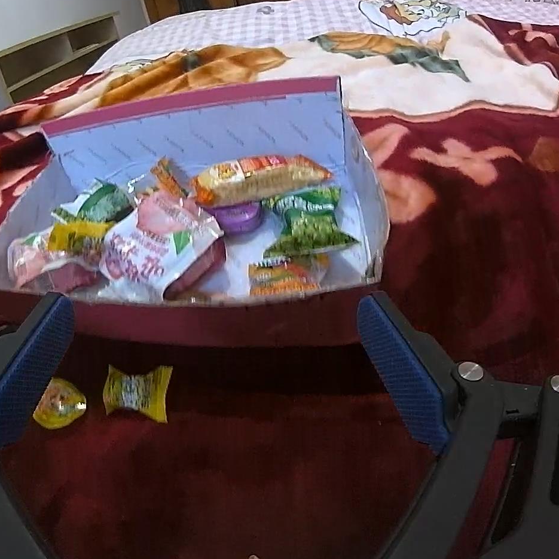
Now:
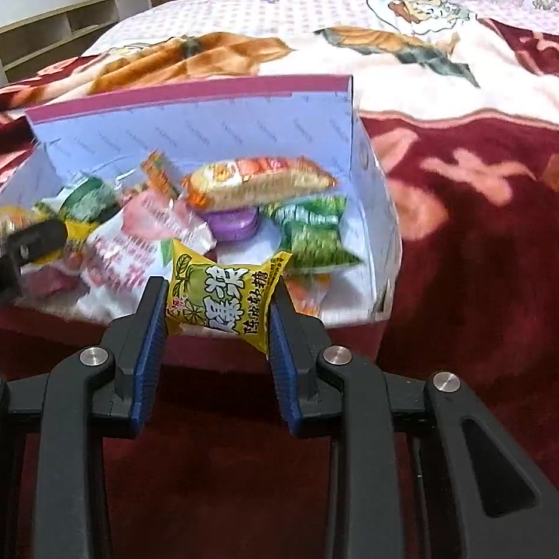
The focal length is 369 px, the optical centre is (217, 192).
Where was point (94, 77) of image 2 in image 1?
[99, 93]
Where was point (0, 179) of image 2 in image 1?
[16, 192]
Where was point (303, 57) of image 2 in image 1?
[299, 64]
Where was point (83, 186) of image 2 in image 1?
[98, 192]
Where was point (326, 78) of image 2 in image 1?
[317, 79]
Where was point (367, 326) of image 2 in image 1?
[360, 291]
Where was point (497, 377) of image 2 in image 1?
[491, 340]
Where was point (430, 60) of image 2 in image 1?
[421, 59]
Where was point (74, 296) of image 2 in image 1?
[94, 289]
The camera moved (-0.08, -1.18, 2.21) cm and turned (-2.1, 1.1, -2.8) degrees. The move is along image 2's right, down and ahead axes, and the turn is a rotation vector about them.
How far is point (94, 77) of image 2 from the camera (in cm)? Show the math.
In image 1: (99, 93)
Lens distortion: too large to triangulate
Depth by eye ≈ 57.3 cm
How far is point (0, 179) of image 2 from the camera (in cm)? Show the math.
In image 1: (16, 192)
Lens distortion: too large to triangulate
Depth by eye ≈ 38.8 cm
